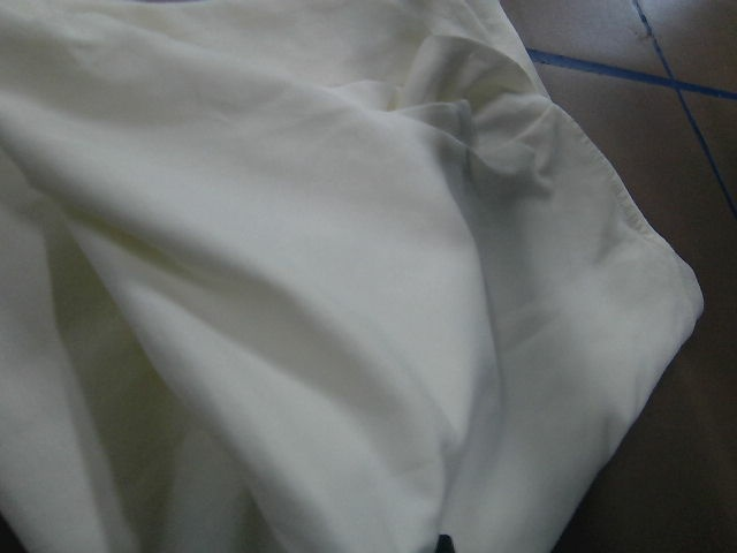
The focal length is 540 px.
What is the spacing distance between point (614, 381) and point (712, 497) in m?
0.12

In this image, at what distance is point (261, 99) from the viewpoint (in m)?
0.19

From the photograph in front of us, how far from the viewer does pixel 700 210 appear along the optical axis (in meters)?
0.44

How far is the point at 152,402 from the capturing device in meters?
0.16

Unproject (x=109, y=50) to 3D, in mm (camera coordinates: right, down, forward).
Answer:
(-82, -73, 169)

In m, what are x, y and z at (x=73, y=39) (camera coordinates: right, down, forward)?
(-0.091, -0.073, 0.163)

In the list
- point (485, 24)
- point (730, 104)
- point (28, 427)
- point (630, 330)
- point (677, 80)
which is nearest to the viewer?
point (28, 427)

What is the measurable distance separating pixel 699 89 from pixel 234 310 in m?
0.58

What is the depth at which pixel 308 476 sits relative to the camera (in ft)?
0.46

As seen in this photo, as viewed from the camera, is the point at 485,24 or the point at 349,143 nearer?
the point at 349,143

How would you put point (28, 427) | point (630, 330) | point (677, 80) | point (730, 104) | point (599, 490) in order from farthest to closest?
point (730, 104)
point (677, 80)
point (630, 330)
point (599, 490)
point (28, 427)

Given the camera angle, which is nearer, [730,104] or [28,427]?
[28,427]

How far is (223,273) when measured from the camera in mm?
158

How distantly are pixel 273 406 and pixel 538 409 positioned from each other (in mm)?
146

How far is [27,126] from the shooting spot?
0.15 meters

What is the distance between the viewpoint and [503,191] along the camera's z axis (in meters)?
0.29

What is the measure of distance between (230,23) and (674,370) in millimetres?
319

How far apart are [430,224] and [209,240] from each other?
9.6 cm

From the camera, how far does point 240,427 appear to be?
0.14 metres

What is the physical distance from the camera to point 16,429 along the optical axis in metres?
0.14

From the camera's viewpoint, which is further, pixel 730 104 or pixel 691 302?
pixel 730 104

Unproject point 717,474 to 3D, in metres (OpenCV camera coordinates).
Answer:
(0.213, 0.119, 0.325)

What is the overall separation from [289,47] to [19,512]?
19.2cm
